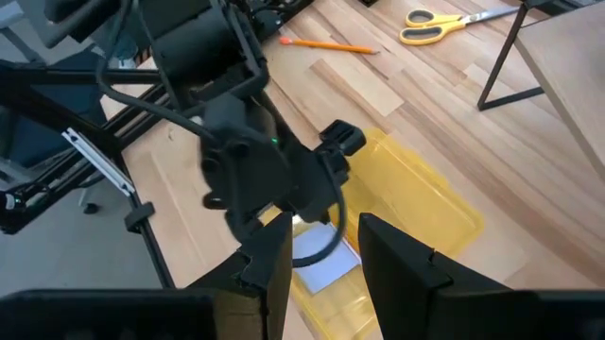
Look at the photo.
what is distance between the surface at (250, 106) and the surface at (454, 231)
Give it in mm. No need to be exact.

319 millimeters.

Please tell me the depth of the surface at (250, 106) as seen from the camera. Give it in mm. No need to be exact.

243 millimeters.

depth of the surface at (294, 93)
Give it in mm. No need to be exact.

560 millimeters.

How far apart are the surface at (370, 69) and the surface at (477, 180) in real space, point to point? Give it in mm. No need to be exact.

254 millimeters.

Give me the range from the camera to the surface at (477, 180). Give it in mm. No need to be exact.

417 millimeters.

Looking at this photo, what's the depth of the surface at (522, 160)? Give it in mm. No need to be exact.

410 millimeters.

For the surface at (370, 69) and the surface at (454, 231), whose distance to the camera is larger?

The surface at (370, 69).

